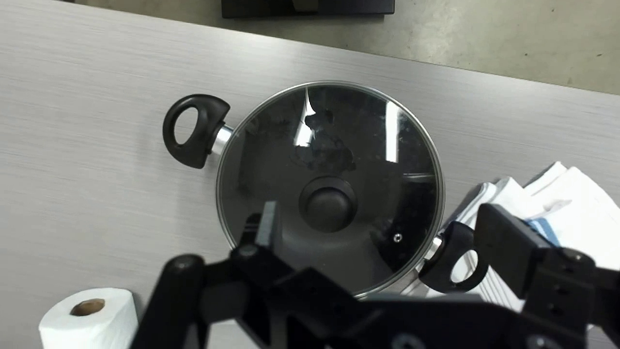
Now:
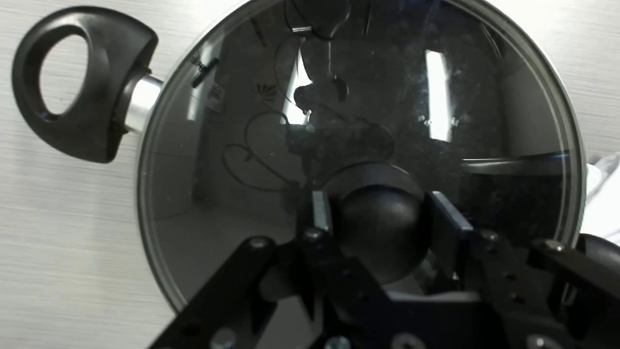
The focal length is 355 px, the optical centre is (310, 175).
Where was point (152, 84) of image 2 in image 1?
[226, 130]
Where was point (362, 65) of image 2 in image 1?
[334, 126]
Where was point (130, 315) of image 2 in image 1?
hidden
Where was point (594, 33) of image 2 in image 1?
[495, 100]
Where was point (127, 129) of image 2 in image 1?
[211, 152]
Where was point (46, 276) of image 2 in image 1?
[149, 232]
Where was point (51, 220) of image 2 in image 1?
[154, 199]
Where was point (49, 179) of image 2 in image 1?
[155, 174]
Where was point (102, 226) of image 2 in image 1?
[184, 204]
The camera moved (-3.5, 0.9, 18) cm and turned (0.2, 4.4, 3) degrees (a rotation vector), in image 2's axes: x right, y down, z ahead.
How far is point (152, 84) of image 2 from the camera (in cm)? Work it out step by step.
Match in image 1: (226, 130)
Lens distortion: small
Corrected for the turn = (226, 130) rotated by (-0.2, -4.4, -3) degrees = (194, 136)
Disparity in y = 136 - 84 = 52 px
Pixels from centre = 136 - 175 = -39 px
Depth = (focal length * move down - pixels from centre * move ahead) / disparity = (355 * 0.9 - (-39) * 18) / 52 = (319.5 - (-702)) / 52 = 1021.5 / 52 = 19.6 cm
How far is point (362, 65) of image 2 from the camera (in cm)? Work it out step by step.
Match in image 1: (334, 126)
Lens distortion: small
Corrected for the turn = (334, 126) rotated by (-0.2, -4.4, -3) degrees = (304, 127)
Disparity in y = 127 - 65 = 62 px
Pixels from centre = 127 - 175 = -48 px
Depth = (focal length * move down - pixels from centre * move ahead) / disparity = (355 * 0.9 - (-48) * 18) / 62 = (319.5 - (-864)) / 62 = 1183.5 / 62 = 19.1 cm
